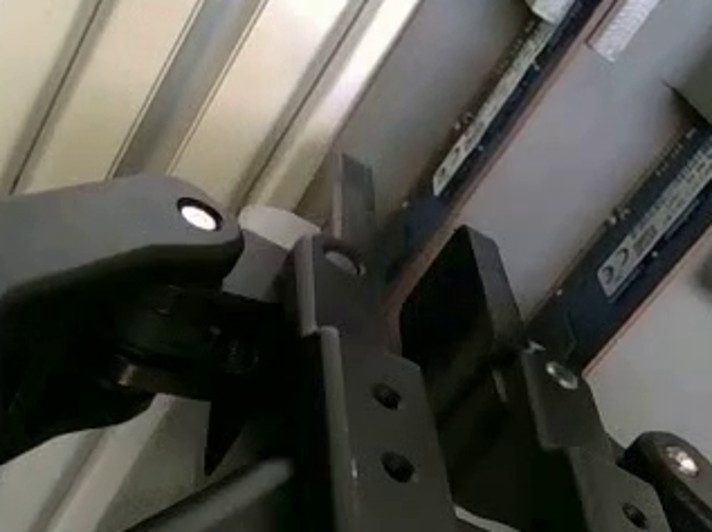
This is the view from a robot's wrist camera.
**Question:** depth from camera for point x=679, y=81
Report lengths in cm.
**Answer:** 15.4

**Question:** Compare point x=636, y=54 with point x=333, y=367: which one is closer to the camera?
**Answer:** point x=333, y=367

**Question:** Report the depth value at point x=279, y=95. Report lengths in cm.
**Answer:** 16.1

**Question:** How far from the camera would you say point x=692, y=120 is, in cm?
**Answer:** 15.8

**Question:** Say the depth of point x=364, y=102. Report lengths in cm.
**Answer:** 16.0

